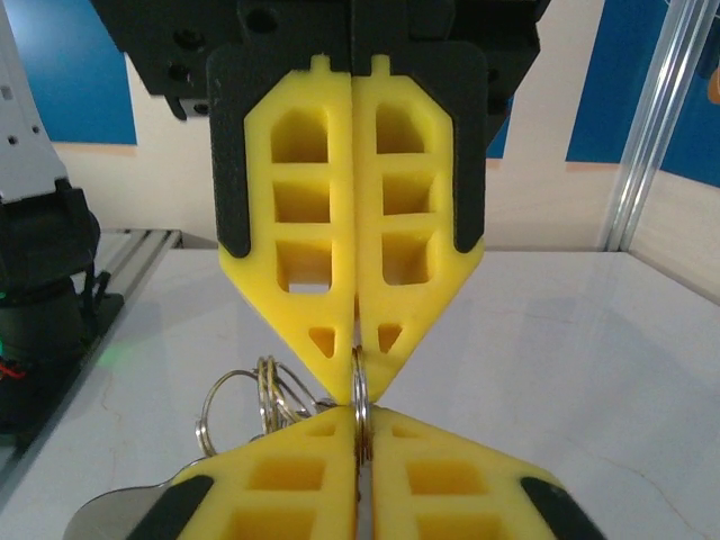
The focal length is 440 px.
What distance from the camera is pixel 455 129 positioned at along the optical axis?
8.5cm

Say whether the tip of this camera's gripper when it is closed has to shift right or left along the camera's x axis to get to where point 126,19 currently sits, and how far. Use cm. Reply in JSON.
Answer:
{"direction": "left", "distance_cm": 4.8}

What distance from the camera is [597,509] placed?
0.917 feet

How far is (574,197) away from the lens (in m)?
0.738

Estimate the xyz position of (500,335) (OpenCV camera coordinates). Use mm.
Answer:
(149, 69, 462)

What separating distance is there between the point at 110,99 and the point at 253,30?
2.016 ft

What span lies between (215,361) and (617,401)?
35.1 cm

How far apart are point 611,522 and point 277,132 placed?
0.315 metres

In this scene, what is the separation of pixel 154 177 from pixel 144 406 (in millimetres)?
402

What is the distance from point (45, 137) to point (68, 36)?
13.51 inches

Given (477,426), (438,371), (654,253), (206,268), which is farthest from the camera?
(654,253)

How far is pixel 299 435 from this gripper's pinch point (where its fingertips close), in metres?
0.021

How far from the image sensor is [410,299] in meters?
0.085

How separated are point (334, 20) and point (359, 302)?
53 millimetres

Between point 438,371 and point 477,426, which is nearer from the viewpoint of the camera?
point 477,426

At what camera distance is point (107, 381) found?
35.8 centimetres

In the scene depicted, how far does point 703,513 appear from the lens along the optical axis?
28.3 cm

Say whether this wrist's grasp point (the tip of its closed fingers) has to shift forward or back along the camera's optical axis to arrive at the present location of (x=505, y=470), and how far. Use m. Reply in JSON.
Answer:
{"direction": "back", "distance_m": 0.028}

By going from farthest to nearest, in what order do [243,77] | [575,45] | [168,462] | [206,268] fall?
[575,45]
[206,268]
[168,462]
[243,77]

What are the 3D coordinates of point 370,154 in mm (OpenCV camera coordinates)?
(2, -22, 83)

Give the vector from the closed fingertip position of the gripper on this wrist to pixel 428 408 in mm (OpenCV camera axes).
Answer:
(55, 78, 261)

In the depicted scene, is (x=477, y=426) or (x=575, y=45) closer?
(x=477, y=426)

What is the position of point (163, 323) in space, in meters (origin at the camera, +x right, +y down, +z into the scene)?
(-0.194, 0.053, 0.440)

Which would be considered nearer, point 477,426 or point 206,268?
point 477,426

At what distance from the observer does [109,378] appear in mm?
363

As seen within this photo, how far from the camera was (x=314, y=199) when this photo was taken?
86mm

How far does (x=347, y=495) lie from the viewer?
0.060m
